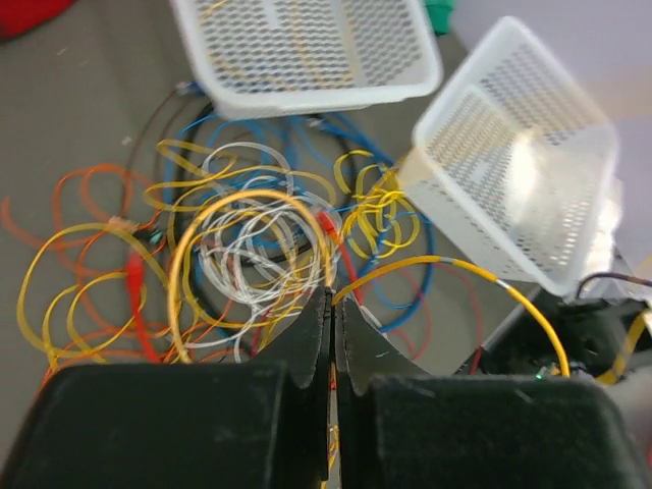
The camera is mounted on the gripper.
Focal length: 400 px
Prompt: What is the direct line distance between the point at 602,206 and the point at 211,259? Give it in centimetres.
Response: 50.6 centimetres

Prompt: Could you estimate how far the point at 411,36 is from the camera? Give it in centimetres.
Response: 45.1 centimetres

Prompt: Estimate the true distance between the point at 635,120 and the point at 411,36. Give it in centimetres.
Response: 40.3 centimetres

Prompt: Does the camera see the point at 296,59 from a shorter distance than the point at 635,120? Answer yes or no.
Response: Yes

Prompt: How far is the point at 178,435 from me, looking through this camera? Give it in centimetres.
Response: 3.1 centimetres

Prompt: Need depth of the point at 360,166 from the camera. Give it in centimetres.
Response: 50.5 centimetres

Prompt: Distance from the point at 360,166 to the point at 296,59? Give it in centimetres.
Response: 15.1 centimetres

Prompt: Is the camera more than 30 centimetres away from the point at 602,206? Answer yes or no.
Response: Yes

